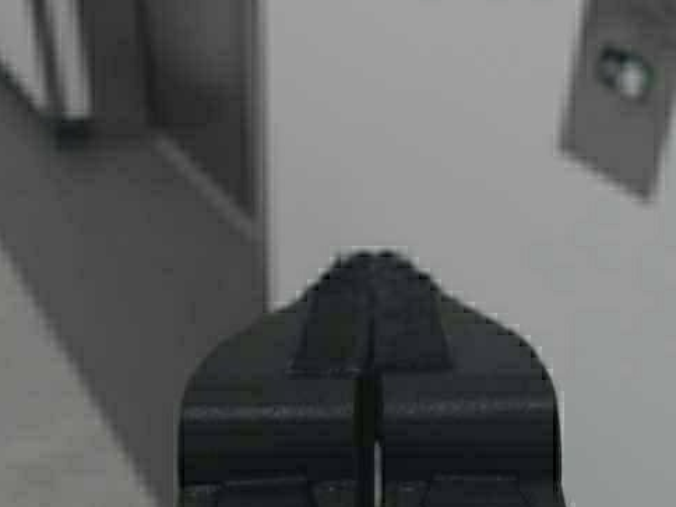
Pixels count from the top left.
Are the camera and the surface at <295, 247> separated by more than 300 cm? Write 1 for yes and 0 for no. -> 0
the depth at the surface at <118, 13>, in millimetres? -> 2225 mm or so.
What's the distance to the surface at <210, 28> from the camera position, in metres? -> It's 1.856 m away.
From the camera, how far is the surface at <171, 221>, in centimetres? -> The camera is 215.6 cm from the surface at <171, 221>.
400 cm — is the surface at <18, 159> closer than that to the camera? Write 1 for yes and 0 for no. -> 1
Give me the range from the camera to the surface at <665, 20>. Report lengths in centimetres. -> About 62.6 cm.
